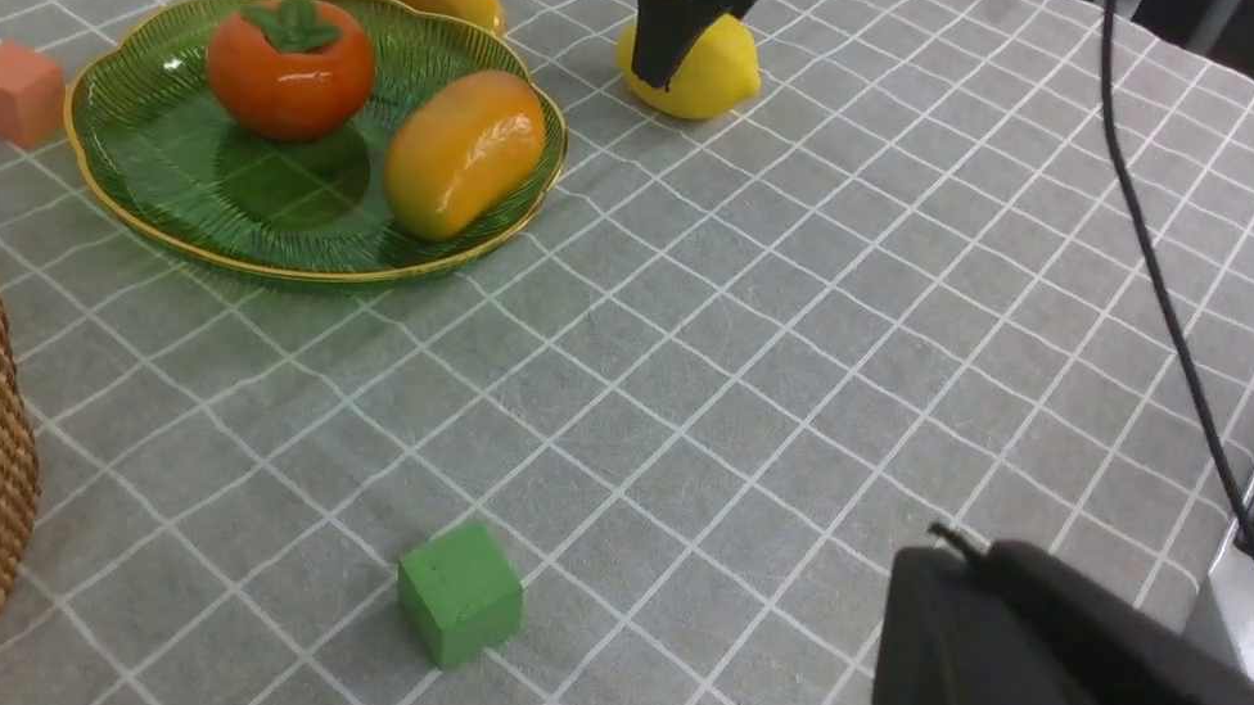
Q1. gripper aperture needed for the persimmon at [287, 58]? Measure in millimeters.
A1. 85 mm

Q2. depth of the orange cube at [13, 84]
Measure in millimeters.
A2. 582 mm

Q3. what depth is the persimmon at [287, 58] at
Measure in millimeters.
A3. 583 mm

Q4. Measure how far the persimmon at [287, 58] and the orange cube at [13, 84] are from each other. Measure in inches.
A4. 5.4 in

